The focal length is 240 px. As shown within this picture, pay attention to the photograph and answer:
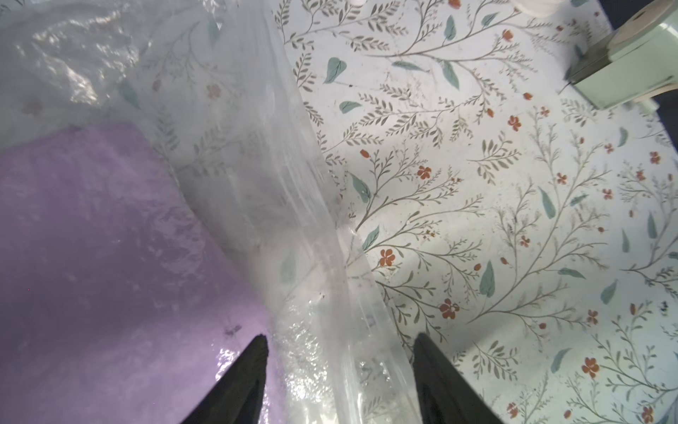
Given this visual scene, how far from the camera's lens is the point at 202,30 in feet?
0.73

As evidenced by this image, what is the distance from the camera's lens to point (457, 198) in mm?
243

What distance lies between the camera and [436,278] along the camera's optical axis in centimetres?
22.7

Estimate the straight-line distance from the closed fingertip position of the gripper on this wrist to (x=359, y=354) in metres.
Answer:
0.13

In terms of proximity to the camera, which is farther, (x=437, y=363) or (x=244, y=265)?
(x=244, y=265)

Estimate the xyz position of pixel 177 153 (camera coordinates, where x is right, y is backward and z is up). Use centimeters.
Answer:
(-13.9, -20.5, 4.6)

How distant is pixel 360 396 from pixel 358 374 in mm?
17

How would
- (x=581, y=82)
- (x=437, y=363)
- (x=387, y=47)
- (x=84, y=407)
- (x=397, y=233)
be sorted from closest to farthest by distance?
(x=437, y=363) → (x=84, y=407) → (x=397, y=233) → (x=387, y=47) → (x=581, y=82)

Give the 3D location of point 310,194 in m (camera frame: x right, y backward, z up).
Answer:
(-0.025, -0.218, 0.014)

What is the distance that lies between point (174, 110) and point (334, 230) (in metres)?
0.17

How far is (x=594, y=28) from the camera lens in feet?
1.02

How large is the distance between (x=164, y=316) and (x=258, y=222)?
0.296 ft

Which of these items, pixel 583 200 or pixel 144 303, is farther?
pixel 583 200

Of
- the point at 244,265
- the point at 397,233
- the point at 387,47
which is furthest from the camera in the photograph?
the point at 387,47

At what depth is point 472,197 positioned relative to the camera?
24.6cm

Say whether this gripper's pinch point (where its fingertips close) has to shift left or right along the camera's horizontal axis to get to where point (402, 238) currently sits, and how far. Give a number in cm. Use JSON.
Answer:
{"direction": "right", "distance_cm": 6.1}

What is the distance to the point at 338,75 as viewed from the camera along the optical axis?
0.788ft

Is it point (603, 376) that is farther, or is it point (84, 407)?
point (603, 376)

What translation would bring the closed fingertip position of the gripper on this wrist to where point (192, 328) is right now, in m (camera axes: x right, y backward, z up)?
(-0.088, -0.048, -0.016)

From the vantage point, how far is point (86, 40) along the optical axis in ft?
0.67

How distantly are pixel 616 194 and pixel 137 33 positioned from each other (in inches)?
20.76

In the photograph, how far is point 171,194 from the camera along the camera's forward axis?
146mm

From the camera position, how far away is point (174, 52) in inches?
8.53

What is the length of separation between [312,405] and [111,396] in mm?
133

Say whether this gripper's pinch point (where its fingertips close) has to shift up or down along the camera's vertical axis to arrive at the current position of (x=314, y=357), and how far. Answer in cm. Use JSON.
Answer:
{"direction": "down", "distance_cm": 6.5}

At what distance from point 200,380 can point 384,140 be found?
22.8cm

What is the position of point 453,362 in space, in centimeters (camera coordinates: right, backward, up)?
(10.6, -21.9, -13.0)
